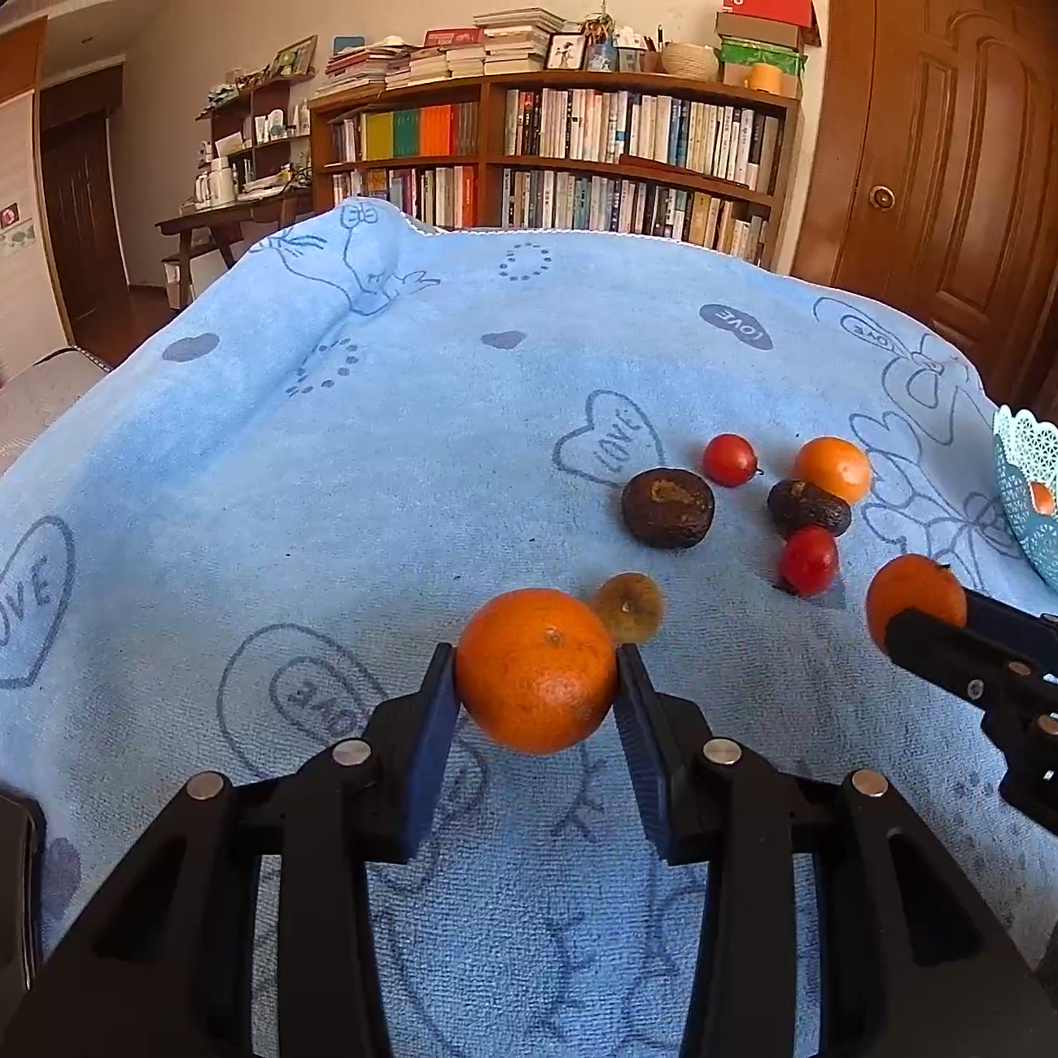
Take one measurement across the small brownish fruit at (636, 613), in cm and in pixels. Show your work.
Real size ≈ 2.5 cm
Opposite edges: (611, 578), (653, 636)
Size in the image = √((653 - 611)² + (636 - 578)²) = 72 px
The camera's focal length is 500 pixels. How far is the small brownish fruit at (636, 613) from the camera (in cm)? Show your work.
Depth = focal length × real size / size in the image = 500 × 2.5 / 72 = 17.4 cm
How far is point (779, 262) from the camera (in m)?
1.094
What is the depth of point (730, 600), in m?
0.189
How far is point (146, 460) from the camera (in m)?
0.178
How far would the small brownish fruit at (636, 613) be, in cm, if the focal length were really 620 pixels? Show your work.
Depth = focal length × real size / size in the image = 620 × 2.5 / 72 = 21.5 cm
